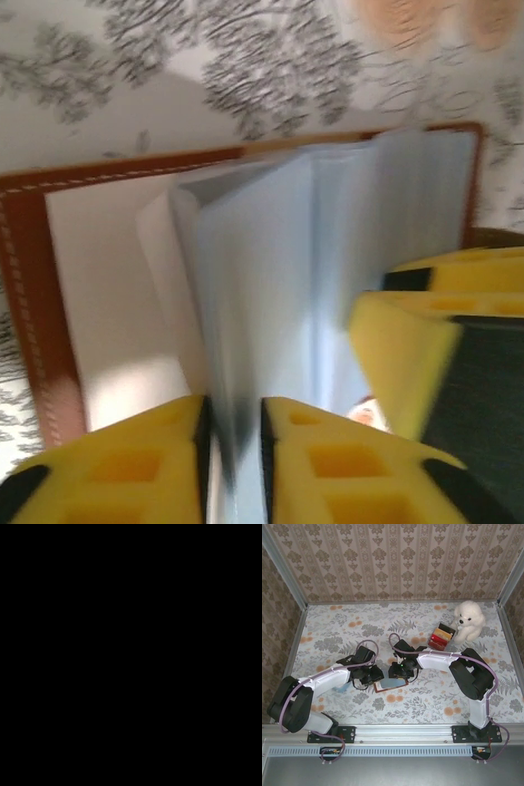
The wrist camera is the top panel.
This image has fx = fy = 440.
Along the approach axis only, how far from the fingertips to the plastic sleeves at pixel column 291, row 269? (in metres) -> 0.035 m or so.
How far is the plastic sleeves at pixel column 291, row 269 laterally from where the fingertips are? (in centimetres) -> About 1.5 cm to the right.
